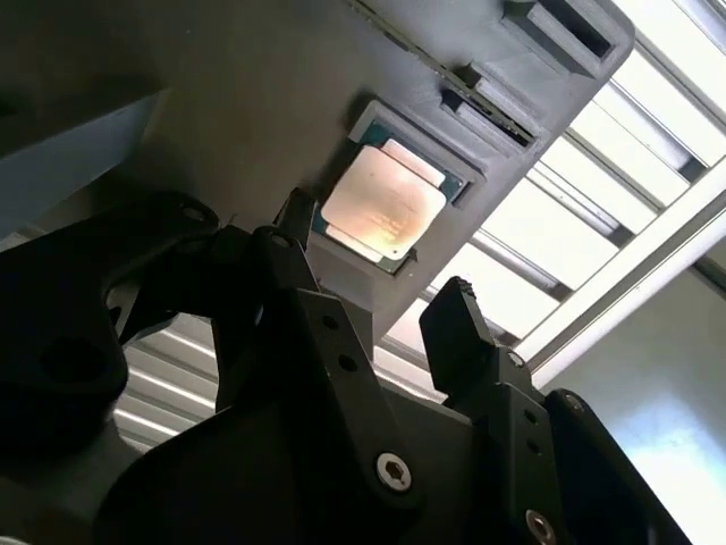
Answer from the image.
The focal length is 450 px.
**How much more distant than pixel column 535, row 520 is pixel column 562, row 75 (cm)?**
10.5 cm

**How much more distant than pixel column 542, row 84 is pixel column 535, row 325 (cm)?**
7.4 cm

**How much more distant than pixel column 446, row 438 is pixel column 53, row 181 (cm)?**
4.0 cm

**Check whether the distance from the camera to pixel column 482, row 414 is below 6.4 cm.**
No

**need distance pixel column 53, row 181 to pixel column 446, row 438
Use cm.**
12.3 cm

